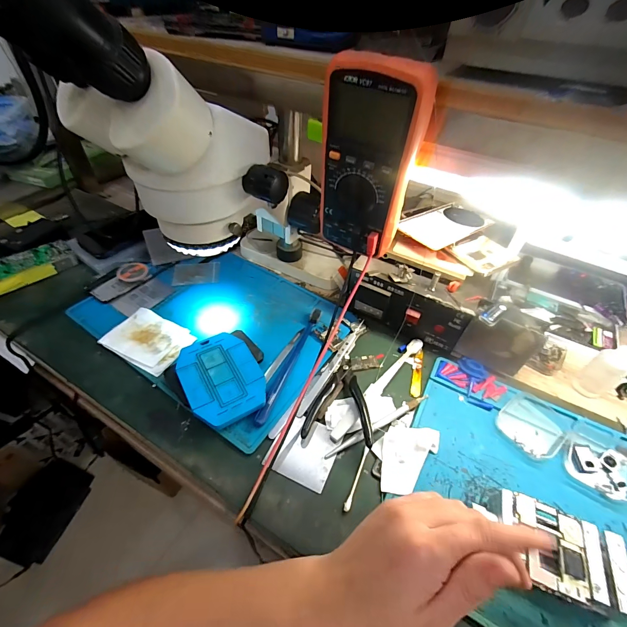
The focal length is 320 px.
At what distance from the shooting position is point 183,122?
226 millimetres

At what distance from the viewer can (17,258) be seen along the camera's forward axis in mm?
498

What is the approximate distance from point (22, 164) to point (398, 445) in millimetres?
848

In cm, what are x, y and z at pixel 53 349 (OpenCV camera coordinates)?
(-33.0, 4.6, 41.1)

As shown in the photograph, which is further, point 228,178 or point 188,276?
point 188,276

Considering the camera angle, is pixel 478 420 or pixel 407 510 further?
pixel 478 420

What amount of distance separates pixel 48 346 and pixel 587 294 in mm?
795

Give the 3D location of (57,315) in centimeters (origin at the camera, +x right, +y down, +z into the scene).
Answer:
(-35.6, 0.3, 44.9)

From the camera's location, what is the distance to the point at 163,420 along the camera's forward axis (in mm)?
360

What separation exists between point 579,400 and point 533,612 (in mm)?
250

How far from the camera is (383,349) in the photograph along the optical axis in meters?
0.446

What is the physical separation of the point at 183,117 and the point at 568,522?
0.450 m

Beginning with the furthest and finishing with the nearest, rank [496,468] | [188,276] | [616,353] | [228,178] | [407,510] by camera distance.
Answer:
[188,276], [616,353], [496,468], [228,178], [407,510]

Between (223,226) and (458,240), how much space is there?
298 millimetres

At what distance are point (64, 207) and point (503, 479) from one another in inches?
33.53

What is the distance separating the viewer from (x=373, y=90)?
0.258 m

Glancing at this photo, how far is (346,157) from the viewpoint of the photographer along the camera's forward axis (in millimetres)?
304

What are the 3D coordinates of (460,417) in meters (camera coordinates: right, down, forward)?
(0.172, 0.121, 0.379)

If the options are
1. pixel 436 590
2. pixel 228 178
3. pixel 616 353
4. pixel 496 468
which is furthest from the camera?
pixel 616 353

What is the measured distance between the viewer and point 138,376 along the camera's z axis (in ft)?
1.298

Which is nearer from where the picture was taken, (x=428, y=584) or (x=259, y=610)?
(x=428, y=584)

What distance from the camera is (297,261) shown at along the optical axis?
0.548 metres

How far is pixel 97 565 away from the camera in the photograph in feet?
2.994
